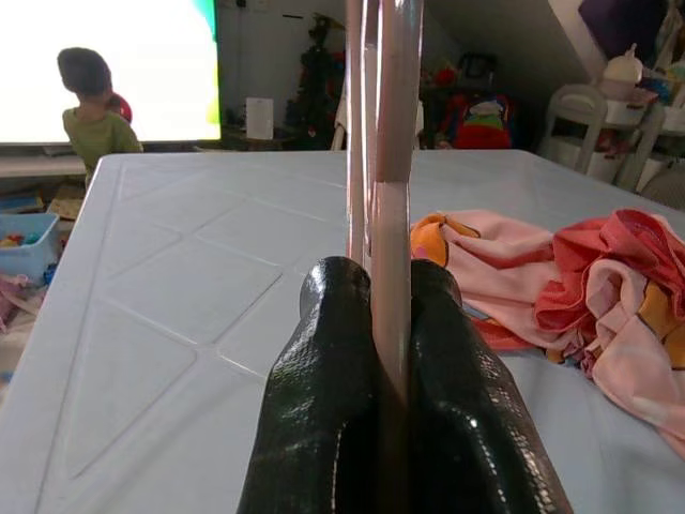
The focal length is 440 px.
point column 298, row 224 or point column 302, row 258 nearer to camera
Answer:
point column 302, row 258
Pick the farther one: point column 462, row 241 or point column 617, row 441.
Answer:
point column 462, row 241
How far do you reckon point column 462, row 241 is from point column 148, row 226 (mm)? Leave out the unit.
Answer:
291
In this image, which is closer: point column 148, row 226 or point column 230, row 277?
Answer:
point column 230, row 277
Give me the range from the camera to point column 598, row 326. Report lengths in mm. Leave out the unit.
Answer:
259
